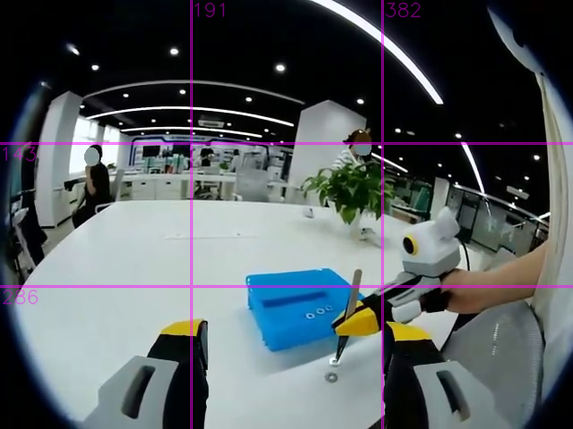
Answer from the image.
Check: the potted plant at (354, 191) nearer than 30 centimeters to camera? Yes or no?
no

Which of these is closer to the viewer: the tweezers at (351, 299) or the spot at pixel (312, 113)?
I'd say the tweezers at (351, 299).

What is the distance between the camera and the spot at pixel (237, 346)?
The spot at pixel (237, 346) sits about 21 centimeters away.

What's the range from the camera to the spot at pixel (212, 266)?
That's 38 centimeters.

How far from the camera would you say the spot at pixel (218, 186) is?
About 432 centimeters.

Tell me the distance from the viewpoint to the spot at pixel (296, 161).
About 351 centimeters from the camera.

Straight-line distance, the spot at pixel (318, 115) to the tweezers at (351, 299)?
~360 centimeters

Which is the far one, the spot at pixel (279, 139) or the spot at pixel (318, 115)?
The spot at pixel (279, 139) is deeper.

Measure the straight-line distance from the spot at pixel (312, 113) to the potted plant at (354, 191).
333 centimeters or so.

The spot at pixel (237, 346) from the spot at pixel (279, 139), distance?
Roughly 532 centimeters in a straight line.

